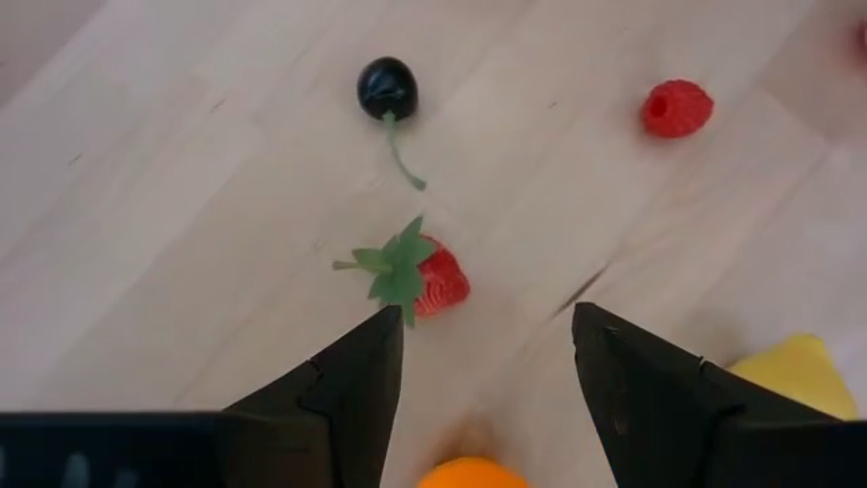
width of the raspberry in scene (inches): 1.1
the black cherry z-depth (inches): 6.7
camera-to-leafy strawberry distance (inches): 6.3
